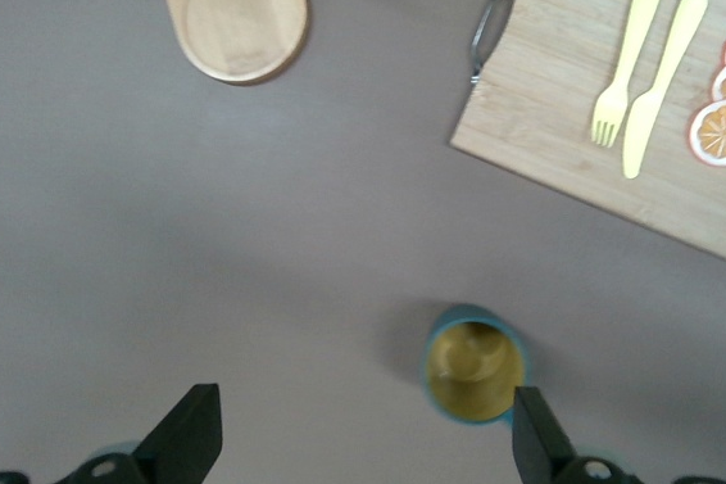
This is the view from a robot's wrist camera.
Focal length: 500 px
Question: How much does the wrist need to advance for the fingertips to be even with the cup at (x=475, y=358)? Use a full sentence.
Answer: For the fingertips to be even with the cup at (x=475, y=358), the arm must advance 303 mm.

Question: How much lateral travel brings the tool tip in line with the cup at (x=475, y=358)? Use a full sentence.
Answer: The lateral shift required before the jaws line up with the cup at (x=475, y=358) is 84 mm right.

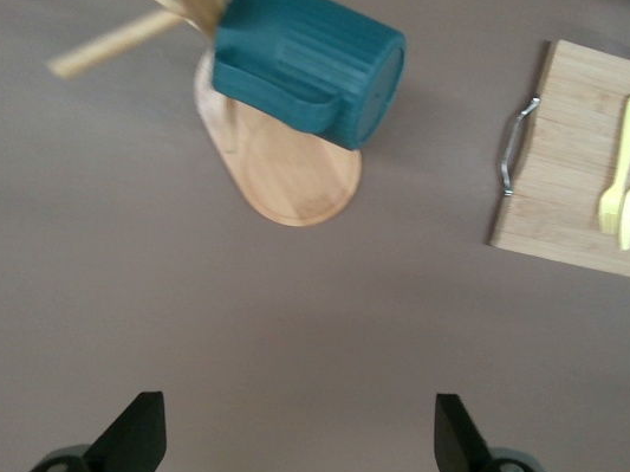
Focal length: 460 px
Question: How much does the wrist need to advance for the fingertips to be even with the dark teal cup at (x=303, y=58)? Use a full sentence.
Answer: For the fingertips to be even with the dark teal cup at (x=303, y=58), the arm must advance 100 mm.

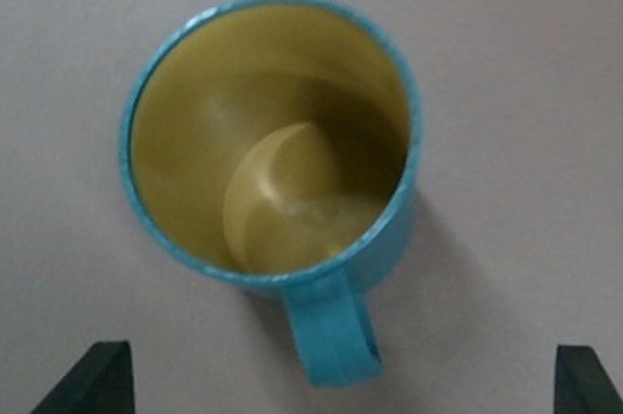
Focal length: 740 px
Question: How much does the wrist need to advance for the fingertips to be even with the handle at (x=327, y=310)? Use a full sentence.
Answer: For the fingertips to be even with the handle at (x=327, y=310), the arm must advance 32 mm.

